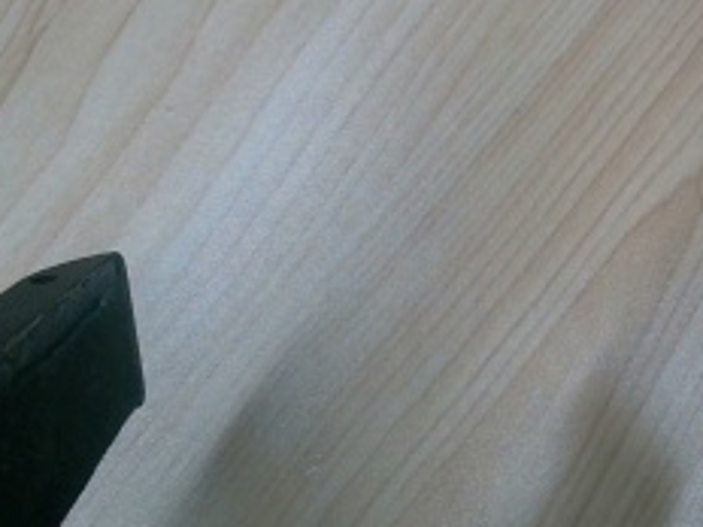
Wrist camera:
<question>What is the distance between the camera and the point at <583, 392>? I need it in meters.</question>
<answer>0.114 meters</answer>
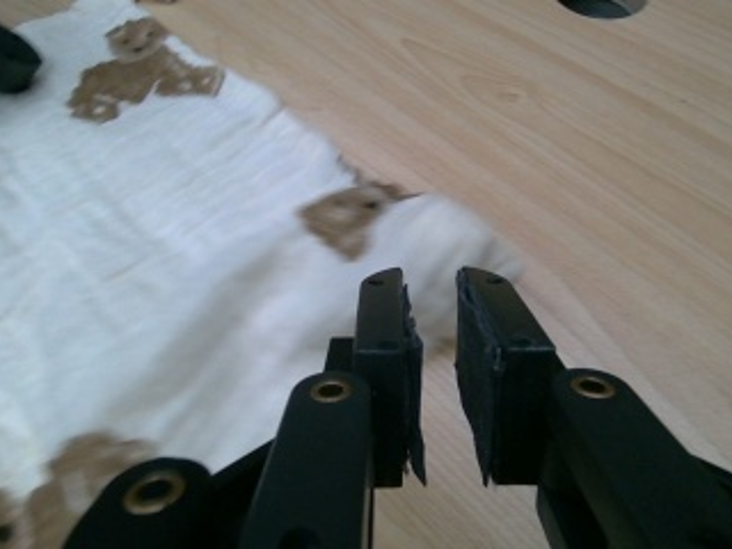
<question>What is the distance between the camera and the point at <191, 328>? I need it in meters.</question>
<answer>0.174 meters</answer>
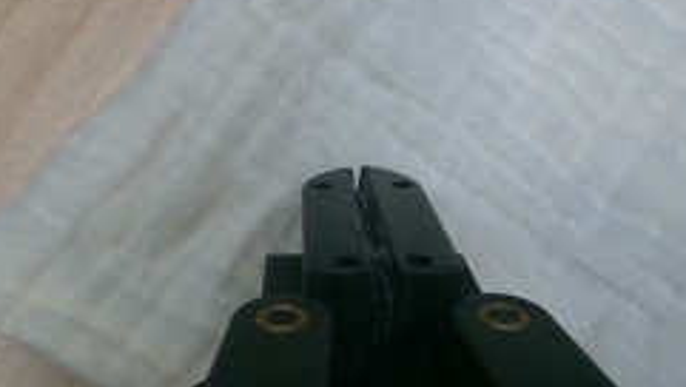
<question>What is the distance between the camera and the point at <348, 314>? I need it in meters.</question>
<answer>0.080 meters</answer>
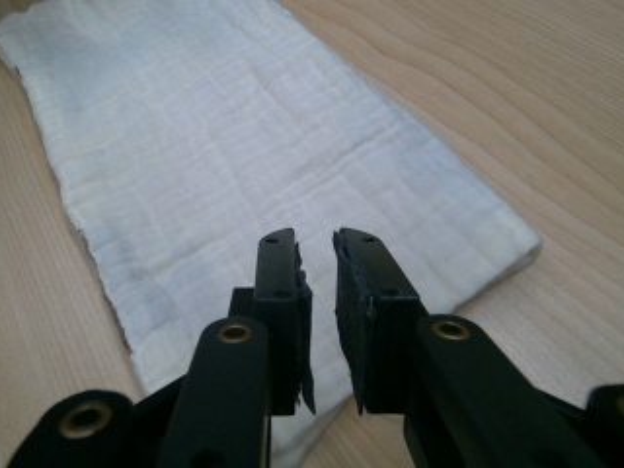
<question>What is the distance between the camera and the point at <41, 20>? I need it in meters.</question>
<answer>0.251 meters</answer>
